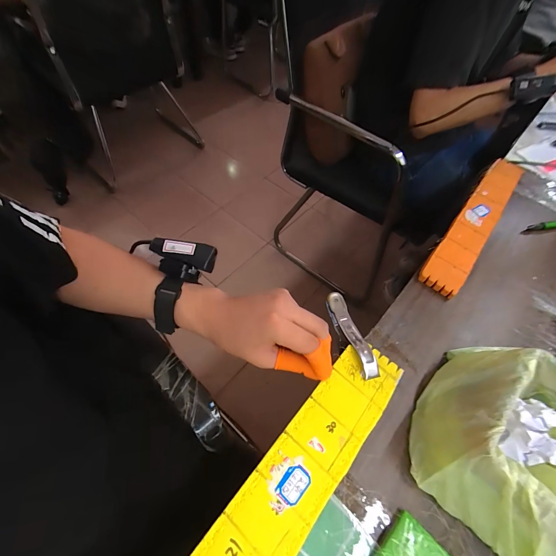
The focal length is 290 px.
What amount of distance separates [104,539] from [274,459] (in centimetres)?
17.4

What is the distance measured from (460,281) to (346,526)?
1.037 feet

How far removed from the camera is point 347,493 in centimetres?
28.1

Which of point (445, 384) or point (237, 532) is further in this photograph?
point (445, 384)

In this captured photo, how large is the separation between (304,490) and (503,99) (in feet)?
2.34

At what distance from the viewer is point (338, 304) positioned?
0.37 metres

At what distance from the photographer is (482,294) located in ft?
1.34

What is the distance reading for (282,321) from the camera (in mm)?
273

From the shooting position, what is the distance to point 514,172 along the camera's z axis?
0.52 meters

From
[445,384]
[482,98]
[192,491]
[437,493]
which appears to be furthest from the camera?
[482,98]

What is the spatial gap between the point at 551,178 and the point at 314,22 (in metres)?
0.61

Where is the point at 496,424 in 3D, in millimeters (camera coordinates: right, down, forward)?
(176, 118, 236)

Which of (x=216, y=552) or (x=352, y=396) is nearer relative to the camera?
(x=216, y=552)

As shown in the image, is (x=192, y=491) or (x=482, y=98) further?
(x=482, y=98)

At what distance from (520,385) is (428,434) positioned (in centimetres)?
9.3

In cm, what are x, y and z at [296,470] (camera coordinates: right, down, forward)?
(1.7, 17.6, 26.7)

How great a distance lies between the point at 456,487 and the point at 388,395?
0.288 feet

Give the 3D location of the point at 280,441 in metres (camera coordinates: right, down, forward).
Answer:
(0.003, 0.157, 0.280)

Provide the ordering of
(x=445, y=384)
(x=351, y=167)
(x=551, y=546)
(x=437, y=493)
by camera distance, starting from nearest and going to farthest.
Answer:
1. (x=551, y=546)
2. (x=437, y=493)
3. (x=445, y=384)
4. (x=351, y=167)

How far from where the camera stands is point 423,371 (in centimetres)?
34.6

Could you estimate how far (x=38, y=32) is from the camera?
0.95 metres

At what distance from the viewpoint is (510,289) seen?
16.19 inches

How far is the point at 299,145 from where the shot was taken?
0.79 m
